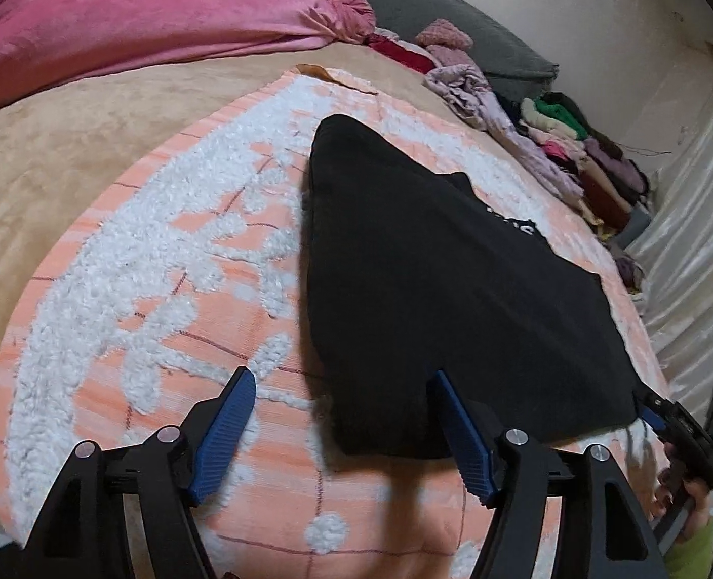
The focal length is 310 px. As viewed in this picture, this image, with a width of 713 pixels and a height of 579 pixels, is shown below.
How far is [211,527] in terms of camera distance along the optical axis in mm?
80

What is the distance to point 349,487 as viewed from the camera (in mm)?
107

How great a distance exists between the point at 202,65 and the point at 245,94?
0.530ft

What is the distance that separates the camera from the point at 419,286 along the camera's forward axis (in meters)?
0.148

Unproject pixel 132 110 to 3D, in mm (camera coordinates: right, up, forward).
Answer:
(-195, 162, 189)

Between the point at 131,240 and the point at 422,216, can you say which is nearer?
the point at 131,240

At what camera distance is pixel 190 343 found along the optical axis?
0.110 metres

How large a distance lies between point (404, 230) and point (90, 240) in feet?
0.543

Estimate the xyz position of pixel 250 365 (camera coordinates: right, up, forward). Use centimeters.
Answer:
(-4.2, -3.0, 11.7)

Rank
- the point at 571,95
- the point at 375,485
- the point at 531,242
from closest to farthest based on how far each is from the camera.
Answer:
the point at 375,485 → the point at 531,242 → the point at 571,95

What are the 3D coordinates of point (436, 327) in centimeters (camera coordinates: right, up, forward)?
(3.7, -1.7, 13.9)

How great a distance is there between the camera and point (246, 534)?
83 mm

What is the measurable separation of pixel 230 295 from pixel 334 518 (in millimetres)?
105

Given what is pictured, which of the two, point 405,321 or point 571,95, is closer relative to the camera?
point 405,321

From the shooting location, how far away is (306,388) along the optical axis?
12.3 centimetres

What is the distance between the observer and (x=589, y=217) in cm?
145.5

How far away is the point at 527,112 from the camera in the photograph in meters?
1.520

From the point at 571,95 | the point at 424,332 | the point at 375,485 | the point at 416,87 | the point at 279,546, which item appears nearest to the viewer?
the point at 279,546

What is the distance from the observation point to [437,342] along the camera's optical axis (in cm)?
13.5

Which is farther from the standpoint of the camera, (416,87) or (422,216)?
(416,87)

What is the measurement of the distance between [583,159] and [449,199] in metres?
1.837

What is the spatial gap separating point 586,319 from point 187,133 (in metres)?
0.397

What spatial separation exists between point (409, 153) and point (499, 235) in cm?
16.1
